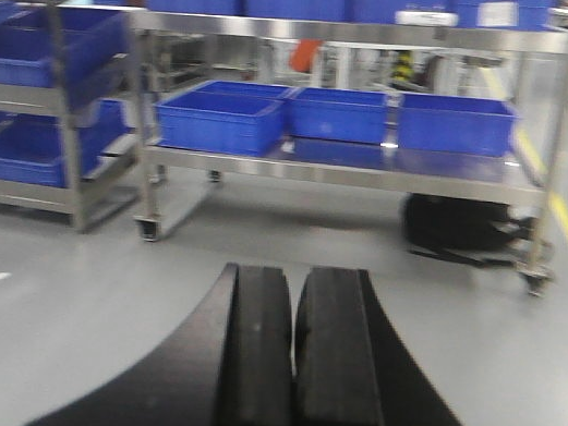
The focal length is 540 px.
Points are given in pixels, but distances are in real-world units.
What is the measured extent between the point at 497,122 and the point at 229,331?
215.2 centimetres

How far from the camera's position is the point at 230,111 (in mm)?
2326

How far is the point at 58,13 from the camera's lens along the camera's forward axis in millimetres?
1802

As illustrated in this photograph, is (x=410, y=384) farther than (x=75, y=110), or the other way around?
(x=75, y=110)

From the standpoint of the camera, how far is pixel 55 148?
2.444 meters

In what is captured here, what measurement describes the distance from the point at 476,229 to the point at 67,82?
1.620 meters

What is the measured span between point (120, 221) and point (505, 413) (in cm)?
159.5

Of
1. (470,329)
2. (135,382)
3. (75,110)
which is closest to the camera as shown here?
(135,382)

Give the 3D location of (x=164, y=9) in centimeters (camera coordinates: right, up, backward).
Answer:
(-40.3, 68.6, -179.5)

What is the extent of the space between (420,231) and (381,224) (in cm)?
20.5

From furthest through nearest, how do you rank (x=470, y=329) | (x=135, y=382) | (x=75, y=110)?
(x=75, y=110) → (x=470, y=329) → (x=135, y=382)

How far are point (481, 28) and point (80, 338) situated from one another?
4.981ft

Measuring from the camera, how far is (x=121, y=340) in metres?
1.567

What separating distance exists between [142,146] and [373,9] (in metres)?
0.936

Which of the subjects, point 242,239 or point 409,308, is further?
point 242,239

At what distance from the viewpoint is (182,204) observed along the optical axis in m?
2.454

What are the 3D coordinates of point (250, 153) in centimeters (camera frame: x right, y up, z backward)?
(-12.3, 21.9, -196.2)

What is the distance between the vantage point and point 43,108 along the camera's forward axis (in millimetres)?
1982

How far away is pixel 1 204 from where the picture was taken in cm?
242.5

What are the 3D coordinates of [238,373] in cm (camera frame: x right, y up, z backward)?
(-0.7, -2.5, -8.6)

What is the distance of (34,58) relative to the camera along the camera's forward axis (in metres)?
2.300

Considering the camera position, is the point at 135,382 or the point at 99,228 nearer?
the point at 135,382

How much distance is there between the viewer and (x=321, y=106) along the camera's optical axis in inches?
85.35
